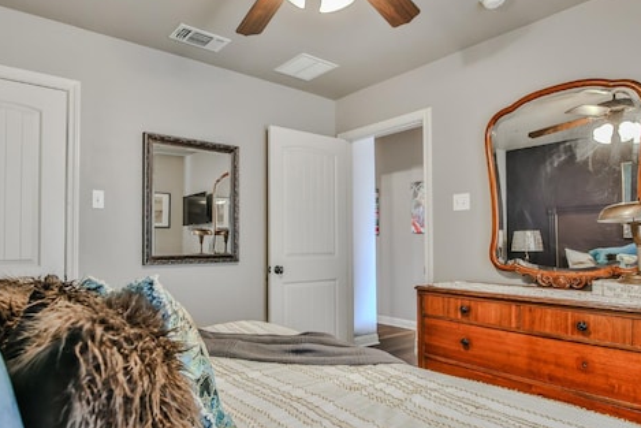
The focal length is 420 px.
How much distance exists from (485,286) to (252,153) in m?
2.05

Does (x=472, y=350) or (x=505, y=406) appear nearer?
(x=505, y=406)

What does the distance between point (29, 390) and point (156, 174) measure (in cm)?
276

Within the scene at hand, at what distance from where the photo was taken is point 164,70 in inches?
120

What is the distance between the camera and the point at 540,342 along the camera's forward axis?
7.34 ft

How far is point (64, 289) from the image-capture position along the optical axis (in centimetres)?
71

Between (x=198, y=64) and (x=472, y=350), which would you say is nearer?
(x=472, y=350)

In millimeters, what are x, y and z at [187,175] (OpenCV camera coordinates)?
(-1027, -292, 3143)

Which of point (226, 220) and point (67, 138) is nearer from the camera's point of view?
point (67, 138)

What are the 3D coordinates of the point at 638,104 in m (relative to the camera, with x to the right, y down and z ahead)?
(1.70, -0.58, 2.46)

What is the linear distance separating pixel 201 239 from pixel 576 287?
2485 millimetres

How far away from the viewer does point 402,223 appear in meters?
5.56

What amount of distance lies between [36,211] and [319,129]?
2.53 m

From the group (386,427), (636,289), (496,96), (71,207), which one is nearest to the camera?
(386,427)

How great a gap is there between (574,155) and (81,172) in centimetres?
310

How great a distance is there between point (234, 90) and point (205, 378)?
2.94m

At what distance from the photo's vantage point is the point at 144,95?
2952mm

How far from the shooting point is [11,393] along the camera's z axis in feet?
1.27

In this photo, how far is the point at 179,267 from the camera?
304 centimetres

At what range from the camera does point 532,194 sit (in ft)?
9.42

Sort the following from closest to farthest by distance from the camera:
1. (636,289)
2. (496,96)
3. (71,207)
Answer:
(636,289) → (71,207) → (496,96)

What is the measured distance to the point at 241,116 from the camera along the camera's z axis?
11.5 feet

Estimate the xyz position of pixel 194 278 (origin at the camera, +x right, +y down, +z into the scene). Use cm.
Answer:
(-97, 49, 311)
